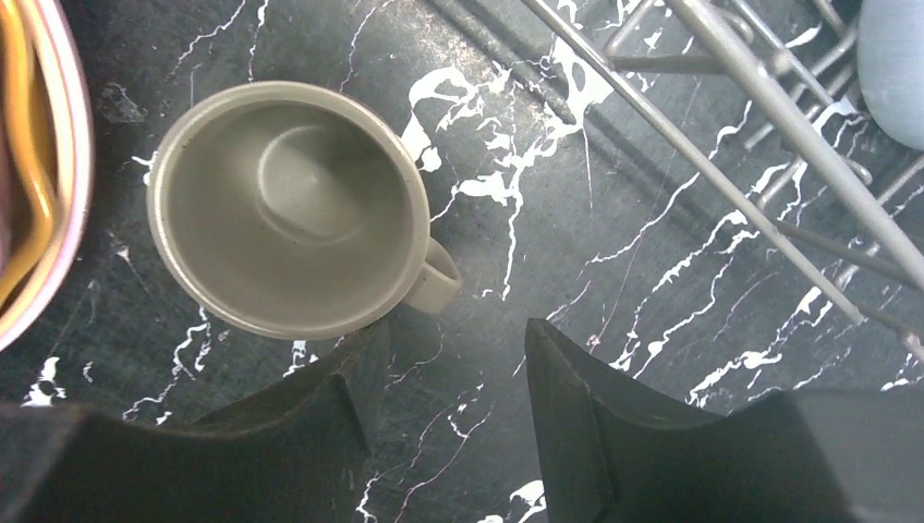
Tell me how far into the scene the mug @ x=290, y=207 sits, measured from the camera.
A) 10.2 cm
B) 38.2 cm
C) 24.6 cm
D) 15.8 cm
D
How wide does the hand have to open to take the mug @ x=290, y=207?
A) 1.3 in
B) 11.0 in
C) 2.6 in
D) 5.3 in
C
